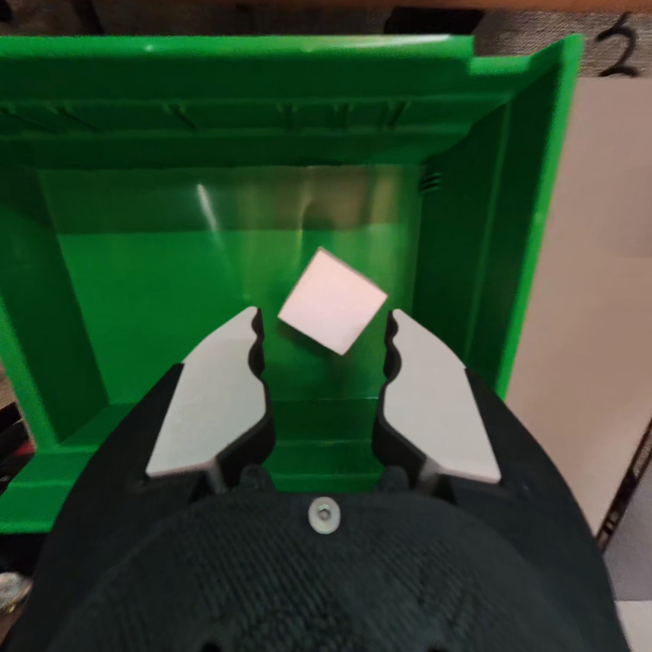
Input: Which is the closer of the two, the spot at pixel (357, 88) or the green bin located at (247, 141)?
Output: spot at pixel (357, 88)
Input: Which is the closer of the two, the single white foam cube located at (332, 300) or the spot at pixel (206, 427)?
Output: spot at pixel (206, 427)
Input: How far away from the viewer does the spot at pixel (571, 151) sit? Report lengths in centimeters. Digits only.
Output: 18.5
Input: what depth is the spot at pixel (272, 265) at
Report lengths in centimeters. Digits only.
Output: 20.5
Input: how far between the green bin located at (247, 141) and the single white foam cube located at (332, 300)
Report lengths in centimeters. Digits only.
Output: 9.6
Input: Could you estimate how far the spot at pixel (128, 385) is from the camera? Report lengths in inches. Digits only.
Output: 9.3
